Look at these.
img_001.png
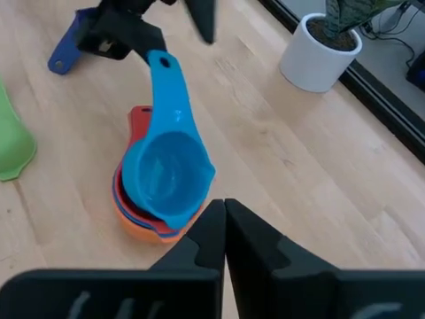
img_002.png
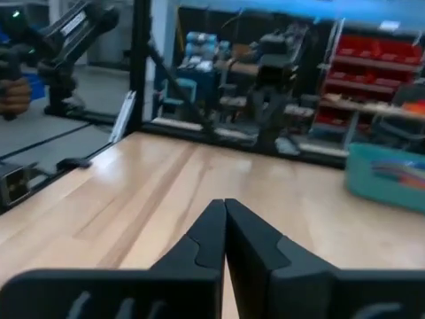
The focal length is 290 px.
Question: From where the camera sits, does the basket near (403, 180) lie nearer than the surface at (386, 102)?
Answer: yep

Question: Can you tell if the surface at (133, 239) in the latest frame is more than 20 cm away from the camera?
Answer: yep

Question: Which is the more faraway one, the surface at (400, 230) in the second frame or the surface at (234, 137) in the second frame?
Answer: the surface at (234, 137) in the second frame

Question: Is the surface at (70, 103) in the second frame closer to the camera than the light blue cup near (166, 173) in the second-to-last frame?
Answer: nope

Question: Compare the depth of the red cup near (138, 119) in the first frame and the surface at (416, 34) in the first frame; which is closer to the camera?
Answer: the red cup near (138, 119) in the first frame

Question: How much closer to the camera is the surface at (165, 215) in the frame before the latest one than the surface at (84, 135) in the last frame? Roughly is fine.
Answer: 45 cm

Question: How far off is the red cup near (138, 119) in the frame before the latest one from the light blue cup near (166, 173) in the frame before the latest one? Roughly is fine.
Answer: 7 cm

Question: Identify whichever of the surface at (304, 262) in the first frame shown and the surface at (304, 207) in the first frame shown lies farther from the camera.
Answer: the surface at (304, 207) in the first frame shown

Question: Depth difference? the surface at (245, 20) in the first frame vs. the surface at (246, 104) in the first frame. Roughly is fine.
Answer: 11 cm

